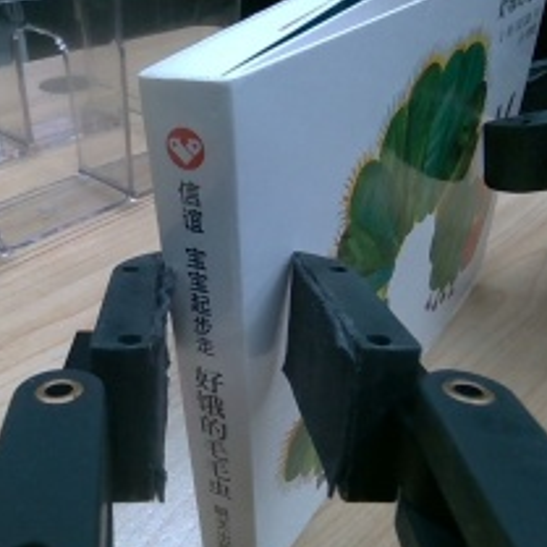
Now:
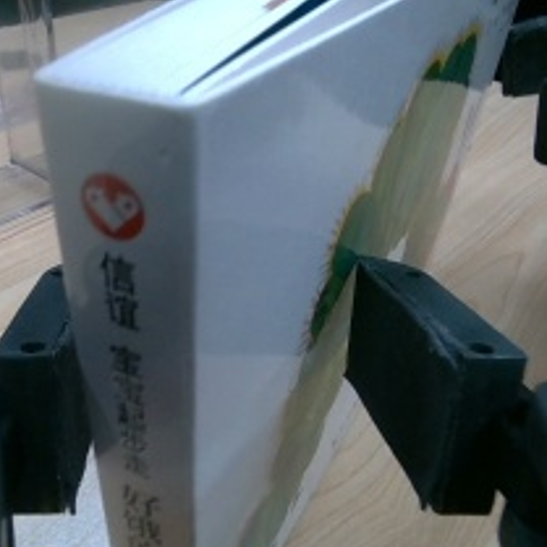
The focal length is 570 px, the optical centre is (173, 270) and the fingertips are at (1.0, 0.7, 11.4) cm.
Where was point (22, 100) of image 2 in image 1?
[86, 118]
